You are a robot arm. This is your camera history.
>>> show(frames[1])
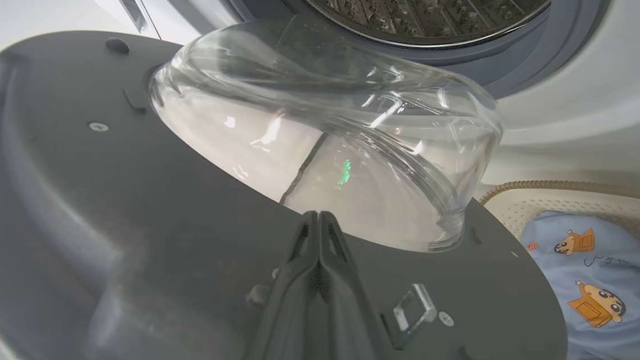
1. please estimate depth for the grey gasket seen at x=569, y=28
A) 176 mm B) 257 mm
A) 176 mm
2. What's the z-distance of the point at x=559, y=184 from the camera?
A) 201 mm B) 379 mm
B) 379 mm
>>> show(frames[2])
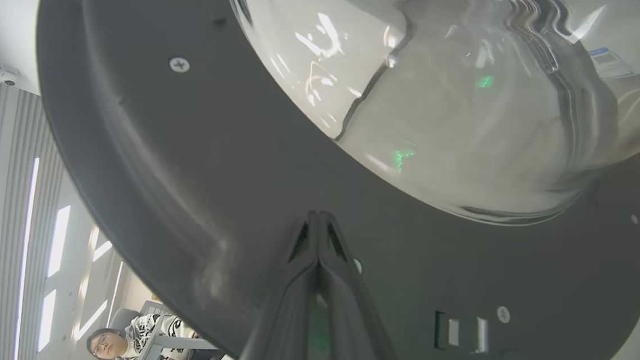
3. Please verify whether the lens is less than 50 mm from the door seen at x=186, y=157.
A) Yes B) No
B) No
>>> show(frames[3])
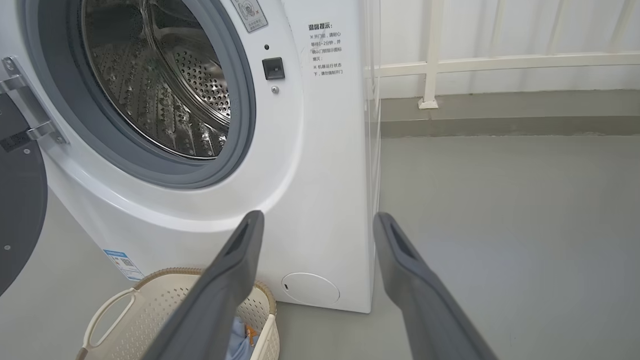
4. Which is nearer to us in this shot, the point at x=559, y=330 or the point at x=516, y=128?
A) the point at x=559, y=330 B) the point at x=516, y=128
A) the point at x=559, y=330
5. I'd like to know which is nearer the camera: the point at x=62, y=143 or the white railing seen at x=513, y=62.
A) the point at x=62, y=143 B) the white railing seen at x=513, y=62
A) the point at x=62, y=143
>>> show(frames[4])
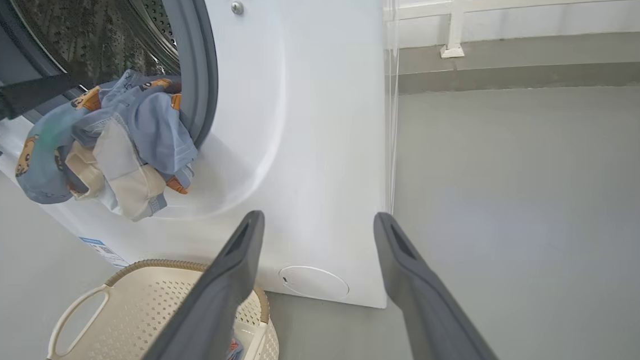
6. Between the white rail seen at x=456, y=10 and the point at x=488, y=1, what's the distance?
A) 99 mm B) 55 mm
A) 99 mm
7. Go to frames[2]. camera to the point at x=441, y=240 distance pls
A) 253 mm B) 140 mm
B) 140 mm
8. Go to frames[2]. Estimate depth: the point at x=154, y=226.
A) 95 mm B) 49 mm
A) 95 mm
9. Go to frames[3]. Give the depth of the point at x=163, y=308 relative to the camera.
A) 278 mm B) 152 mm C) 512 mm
C) 512 mm
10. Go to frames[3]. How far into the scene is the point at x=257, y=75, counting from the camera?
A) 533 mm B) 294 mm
B) 294 mm
